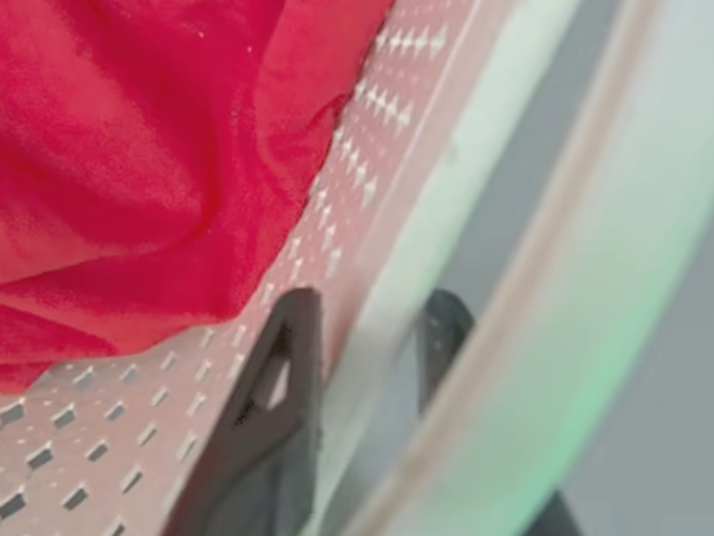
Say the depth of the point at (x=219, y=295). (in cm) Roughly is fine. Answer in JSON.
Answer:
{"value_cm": 20}
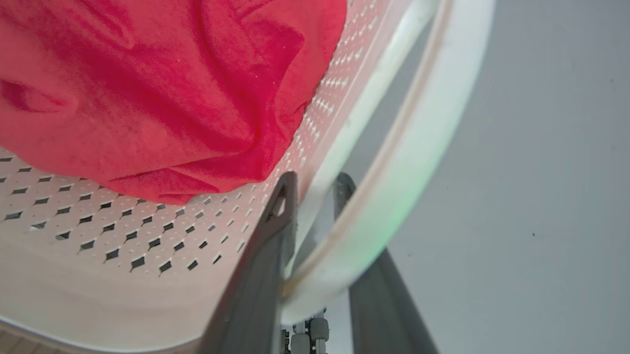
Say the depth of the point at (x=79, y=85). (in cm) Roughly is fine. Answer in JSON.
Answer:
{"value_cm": 16}
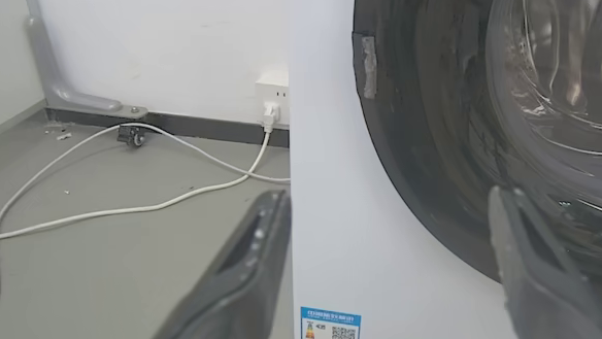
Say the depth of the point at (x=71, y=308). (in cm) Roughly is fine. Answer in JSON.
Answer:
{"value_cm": 83}
